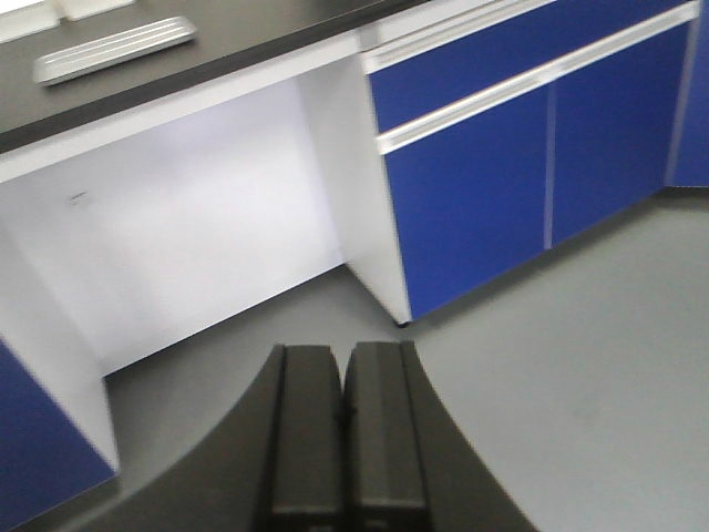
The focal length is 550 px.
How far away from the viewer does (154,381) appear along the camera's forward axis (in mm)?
1325

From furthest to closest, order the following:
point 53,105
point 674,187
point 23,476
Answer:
1. point 674,187
2. point 23,476
3. point 53,105

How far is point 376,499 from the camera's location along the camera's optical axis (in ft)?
0.235

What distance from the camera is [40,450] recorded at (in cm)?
94.3

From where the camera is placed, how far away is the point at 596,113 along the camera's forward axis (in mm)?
1153

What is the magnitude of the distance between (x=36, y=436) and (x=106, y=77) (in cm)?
61.2

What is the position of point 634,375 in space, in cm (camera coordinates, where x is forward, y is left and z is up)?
(108.4, -55.9, -25.8)

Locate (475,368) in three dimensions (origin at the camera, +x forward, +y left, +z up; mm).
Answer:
(1172, -272, -267)

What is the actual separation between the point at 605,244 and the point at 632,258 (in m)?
0.075

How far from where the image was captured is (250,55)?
0.761 metres

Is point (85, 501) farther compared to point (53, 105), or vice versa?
point (85, 501)

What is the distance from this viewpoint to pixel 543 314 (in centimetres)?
124.9

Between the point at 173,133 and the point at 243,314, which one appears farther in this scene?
the point at 243,314

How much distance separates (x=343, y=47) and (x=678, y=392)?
875 millimetres

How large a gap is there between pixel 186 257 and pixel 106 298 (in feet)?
0.639

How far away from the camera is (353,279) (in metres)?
1.480

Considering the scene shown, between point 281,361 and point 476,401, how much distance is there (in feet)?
3.545

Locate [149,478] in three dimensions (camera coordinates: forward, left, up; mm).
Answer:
(1142, 414, -487)

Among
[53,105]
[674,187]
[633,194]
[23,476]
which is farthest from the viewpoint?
[674,187]

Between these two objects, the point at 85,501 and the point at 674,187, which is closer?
the point at 85,501

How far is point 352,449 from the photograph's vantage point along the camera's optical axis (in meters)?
0.081

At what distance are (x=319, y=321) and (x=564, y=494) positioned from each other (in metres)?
0.661

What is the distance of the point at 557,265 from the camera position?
1364mm
